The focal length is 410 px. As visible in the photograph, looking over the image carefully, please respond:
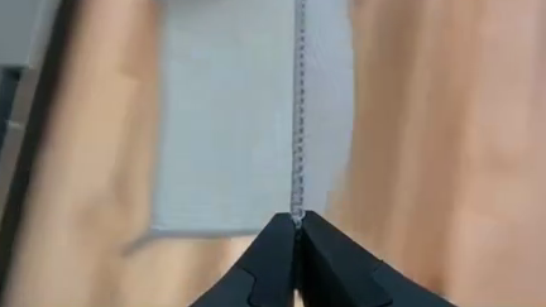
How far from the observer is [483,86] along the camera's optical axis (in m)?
0.336

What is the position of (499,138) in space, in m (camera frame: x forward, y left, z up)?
(0.326, -0.177, 0.012)

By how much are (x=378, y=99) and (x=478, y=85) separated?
78mm

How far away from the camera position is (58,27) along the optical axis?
43.2 cm

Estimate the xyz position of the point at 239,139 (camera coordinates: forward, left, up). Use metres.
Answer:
(0.375, 0.031, 0.013)

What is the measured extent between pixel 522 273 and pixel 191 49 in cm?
34.1

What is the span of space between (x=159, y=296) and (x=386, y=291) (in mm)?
340

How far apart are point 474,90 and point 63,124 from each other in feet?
1.292

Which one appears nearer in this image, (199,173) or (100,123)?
(199,173)

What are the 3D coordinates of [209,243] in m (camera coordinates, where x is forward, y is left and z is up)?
(0.363, 0.057, -0.080)

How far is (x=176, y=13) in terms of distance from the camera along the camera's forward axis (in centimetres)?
41.6

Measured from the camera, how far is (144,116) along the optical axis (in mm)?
402

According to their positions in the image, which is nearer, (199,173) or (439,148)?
(439,148)

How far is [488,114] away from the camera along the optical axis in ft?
1.086

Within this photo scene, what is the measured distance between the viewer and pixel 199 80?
0.396m

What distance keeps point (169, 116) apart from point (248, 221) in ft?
0.425

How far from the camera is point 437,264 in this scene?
31.8 centimetres

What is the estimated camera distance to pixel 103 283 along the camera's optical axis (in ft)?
1.242

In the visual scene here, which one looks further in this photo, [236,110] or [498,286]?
[236,110]

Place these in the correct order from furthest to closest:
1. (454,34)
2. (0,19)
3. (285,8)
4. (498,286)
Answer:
(0,19)
(285,8)
(454,34)
(498,286)

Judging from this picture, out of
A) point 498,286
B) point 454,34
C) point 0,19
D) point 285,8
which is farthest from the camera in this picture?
point 0,19

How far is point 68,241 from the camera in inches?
15.55

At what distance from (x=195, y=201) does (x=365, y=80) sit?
186 mm
